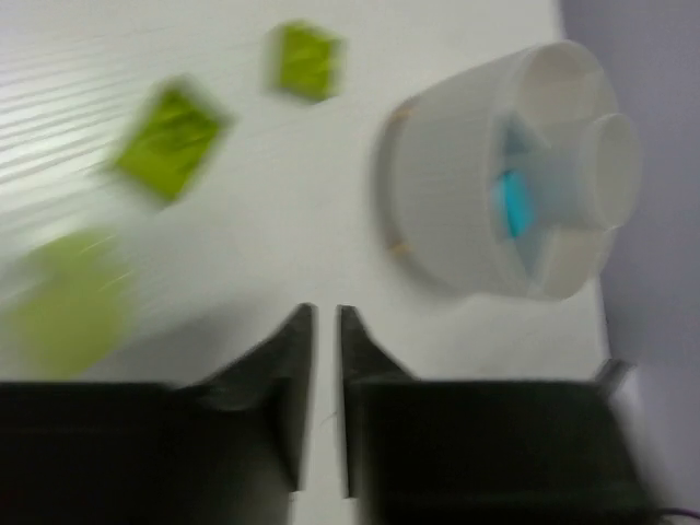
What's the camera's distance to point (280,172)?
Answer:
~23.8cm
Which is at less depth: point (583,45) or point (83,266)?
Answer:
Point (83,266)
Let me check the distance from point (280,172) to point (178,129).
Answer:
~6.4cm
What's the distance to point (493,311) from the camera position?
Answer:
~37.2cm
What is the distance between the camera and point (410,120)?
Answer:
~26.0cm
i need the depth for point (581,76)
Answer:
~26.4cm
